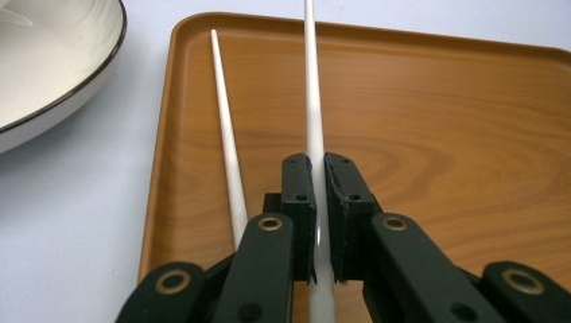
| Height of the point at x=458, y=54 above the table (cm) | 0.0 |
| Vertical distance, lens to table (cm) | 11.5 |
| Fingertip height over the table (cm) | 2.5 |
